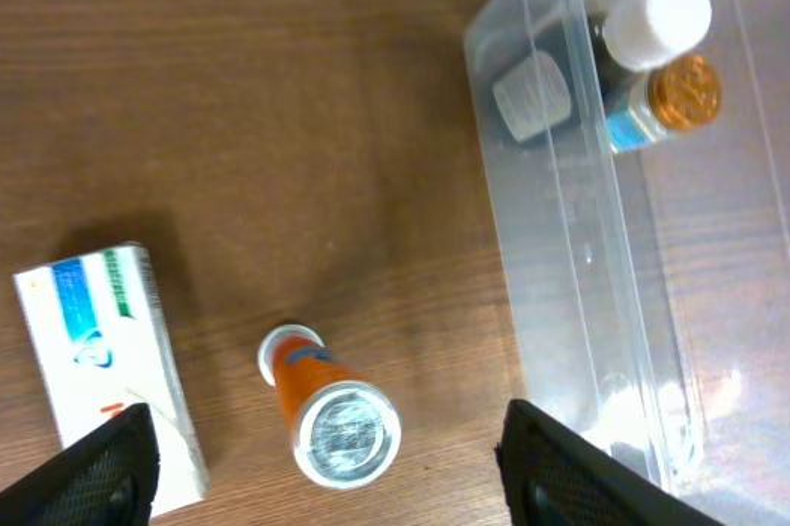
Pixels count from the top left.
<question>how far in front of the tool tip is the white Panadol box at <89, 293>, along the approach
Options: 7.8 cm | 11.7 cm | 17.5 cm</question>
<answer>11.7 cm</answer>
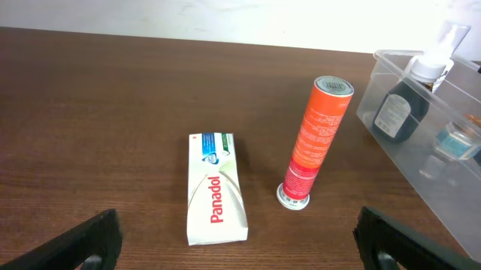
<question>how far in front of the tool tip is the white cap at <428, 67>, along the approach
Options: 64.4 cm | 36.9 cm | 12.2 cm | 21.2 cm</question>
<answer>21.2 cm</answer>
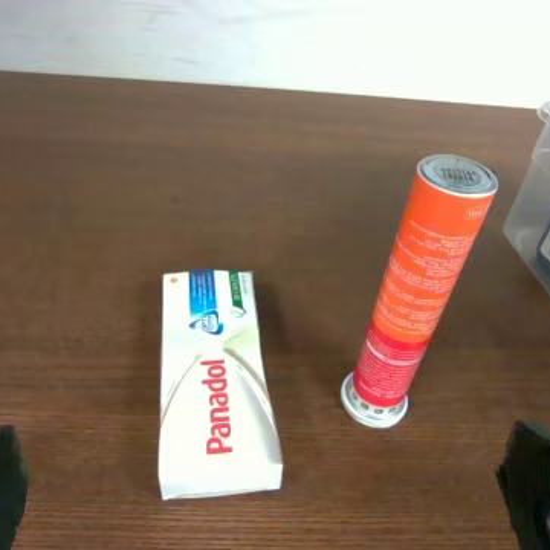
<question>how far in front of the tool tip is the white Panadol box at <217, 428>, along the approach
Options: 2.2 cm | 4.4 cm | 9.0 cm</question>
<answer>9.0 cm</answer>
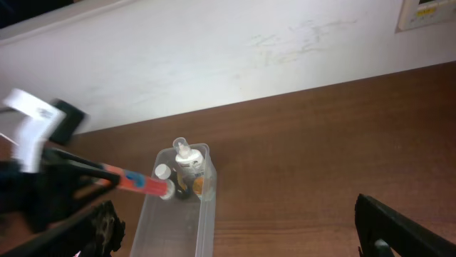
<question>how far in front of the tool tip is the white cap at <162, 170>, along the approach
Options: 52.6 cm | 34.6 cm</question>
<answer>34.6 cm</answer>
